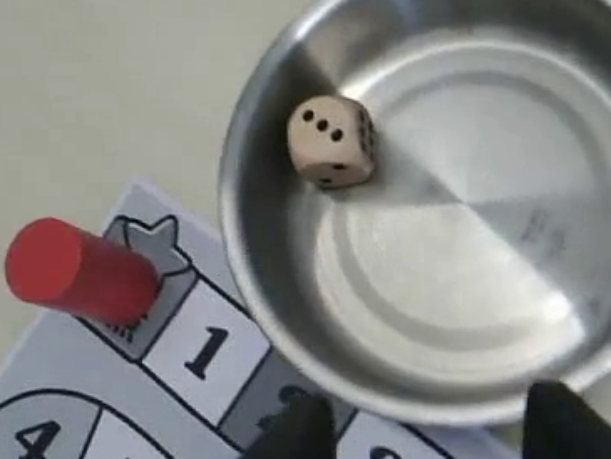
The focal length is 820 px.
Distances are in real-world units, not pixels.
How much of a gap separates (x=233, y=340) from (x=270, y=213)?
0.059 meters

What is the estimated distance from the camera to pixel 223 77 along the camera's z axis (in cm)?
39.3

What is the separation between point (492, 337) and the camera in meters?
0.315

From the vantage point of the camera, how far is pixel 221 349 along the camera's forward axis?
0.357 m

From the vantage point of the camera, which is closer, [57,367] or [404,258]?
[404,258]

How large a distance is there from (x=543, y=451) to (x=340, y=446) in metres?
0.237

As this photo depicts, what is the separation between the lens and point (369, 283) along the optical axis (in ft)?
1.116

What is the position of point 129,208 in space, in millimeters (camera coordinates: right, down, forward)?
(-80, -9, 391)

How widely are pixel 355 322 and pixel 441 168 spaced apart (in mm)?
74

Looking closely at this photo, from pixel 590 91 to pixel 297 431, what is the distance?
0.867 feet

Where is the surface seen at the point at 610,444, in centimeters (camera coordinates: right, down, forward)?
(3.5, 2.5, 9.1)

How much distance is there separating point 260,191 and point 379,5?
0.089 m

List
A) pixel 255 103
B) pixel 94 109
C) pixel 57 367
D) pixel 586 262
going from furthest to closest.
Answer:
pixel 94 109 > pixel 57 367 > pixel 255 103 > pixel 586 262

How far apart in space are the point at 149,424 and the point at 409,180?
0.497ft

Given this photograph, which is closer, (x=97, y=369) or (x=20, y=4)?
(x=97, y=369)

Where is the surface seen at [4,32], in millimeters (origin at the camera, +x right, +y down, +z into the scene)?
(-151, -99, 444)

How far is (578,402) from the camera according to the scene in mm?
103

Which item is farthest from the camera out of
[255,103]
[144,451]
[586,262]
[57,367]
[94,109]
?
[94,109]

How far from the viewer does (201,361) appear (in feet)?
1.176

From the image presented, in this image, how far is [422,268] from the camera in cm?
33.4

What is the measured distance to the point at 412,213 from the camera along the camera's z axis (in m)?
0.343

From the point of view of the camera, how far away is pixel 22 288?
33.0 centimetres

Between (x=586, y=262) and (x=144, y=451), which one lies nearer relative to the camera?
(x=586, y=262)
